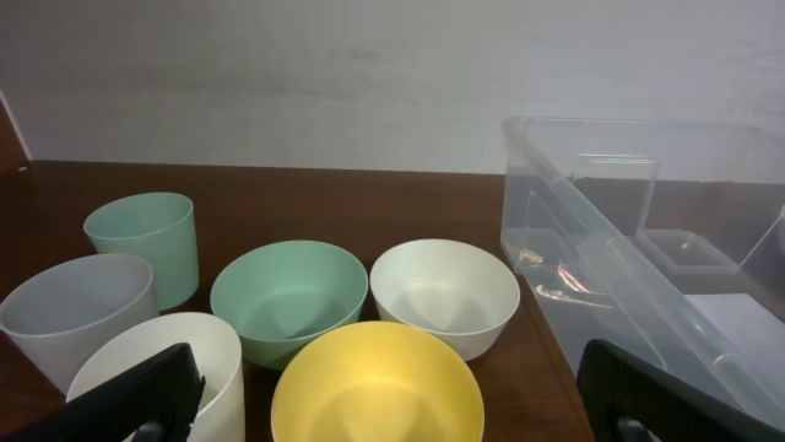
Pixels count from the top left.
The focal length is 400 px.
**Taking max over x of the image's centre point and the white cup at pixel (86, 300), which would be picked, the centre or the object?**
the centre

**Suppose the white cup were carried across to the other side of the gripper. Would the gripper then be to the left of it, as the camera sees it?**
yes

